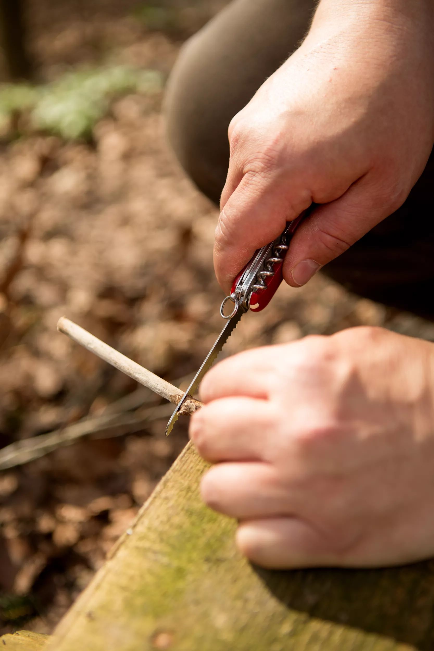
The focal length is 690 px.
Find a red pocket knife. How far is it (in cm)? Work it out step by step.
Pixel: (246, 298)
Edge pixels: (166, 433), (304, 210)
Size in pixels = sqrt((304 - 166)^2 + (433 - 210)^2) = 262 px
Actual size ≈ 12.6 cm
Distance from the camera = focal length * actual size / size in pixels = 690 * 12.6 / 262 = 33.2 cm
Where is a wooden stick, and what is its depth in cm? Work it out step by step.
Pixel: (126, 364)
Edge pixels: (58, 321), (195, 409)
Size in pixels = sqrt((195 - 58)^2 + (409 - 321)^2) = 163 px
Actual size ≈ 7.2 cm
Distance from the camera = focal length * actual size / size in pixels = 690 * 7.2 / 163 = 30.5 cm
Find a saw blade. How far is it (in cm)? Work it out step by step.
Pixel: (206, 365)
Edge pixels: (166, 434), (241, 309)
Size in pixels = sqrt((241 - 166)^2 + (434 - 309)^2) = 146 px
Actual size ≈ 7.0 cm
Distance from the camera = focal length * actual size / size in pixels = 690 * 7.0 / 146 = 33.1 cm
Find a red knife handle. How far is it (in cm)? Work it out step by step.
Pixel: (269, 280)
Edge pixels: (250, 309), (305, 210)
Size in pixels = sqrt((305 - 250)^2 + (309 - 210)^2) = 113 px
Actual size ≈ 5.5 cm
Distance from the camera = focal length * actual size / size in pixels = 690 * 5.5 / 113 = 33.6 cm
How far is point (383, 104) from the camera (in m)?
0.302
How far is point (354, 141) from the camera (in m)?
0.301
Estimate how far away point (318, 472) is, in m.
0.228
